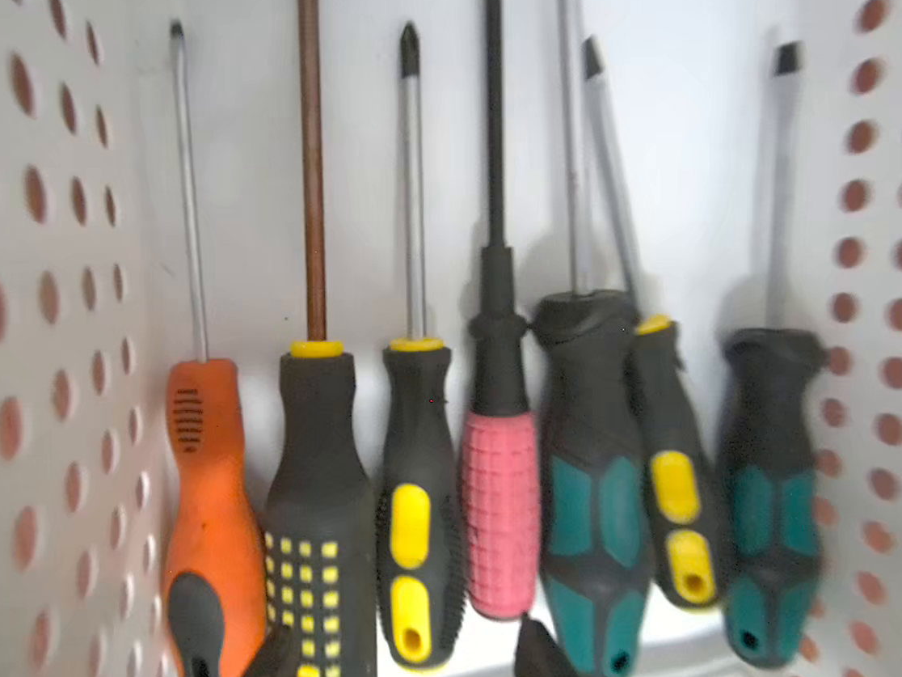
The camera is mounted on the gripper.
Need the pink ribbed handle's length.
A. 52 millimeters B. 109 millimeters
A. 52 millimeters
How wide is the pink ribbed handle from the gripper's point of view in mm?
20 millimeters
Between the pink ribbed handle located at (501, 494) and the black-and-yellow screwdriver located at (420, 505), how far is it?
A. 22 millimeters B. 40 millimeters
A. 22 millimeters
